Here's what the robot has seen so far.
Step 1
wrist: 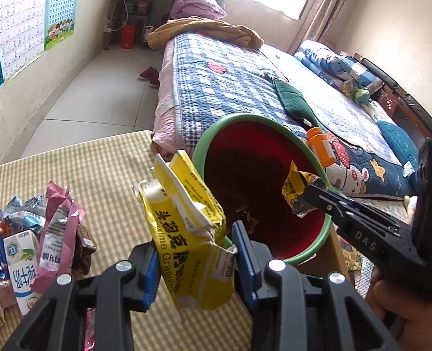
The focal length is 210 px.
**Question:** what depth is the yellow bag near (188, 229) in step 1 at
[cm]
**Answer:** About 9.6 centimeters.

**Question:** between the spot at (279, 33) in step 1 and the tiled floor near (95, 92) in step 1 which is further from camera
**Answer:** The spot at (279, 33) in step 1.

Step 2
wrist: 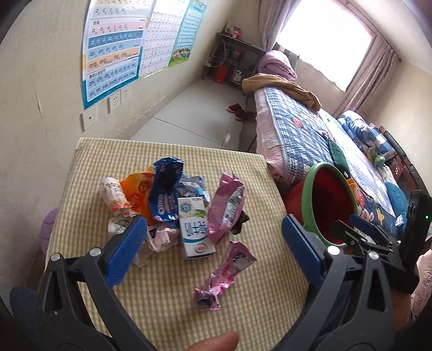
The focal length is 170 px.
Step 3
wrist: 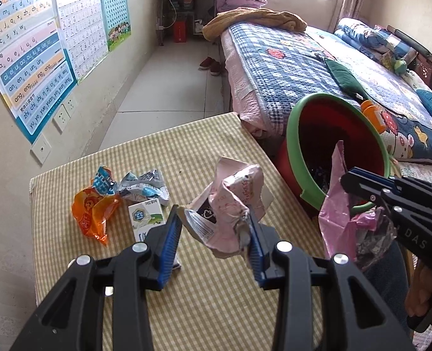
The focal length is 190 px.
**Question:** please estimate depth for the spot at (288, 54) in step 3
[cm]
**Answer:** That's 66.6 centimeters.

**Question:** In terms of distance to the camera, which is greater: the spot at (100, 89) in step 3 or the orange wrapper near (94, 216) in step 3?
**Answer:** That's the spot at (100, 89) in step 3.

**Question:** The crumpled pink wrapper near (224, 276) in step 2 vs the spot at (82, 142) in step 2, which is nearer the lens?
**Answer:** The crumpled pink wrapper near (224, 276) in step 2 is closest.

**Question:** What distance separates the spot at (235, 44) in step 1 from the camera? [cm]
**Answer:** 113.8 centimeters from the camera.

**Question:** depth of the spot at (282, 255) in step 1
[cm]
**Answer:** Its depth is about 29.6 centimeters.

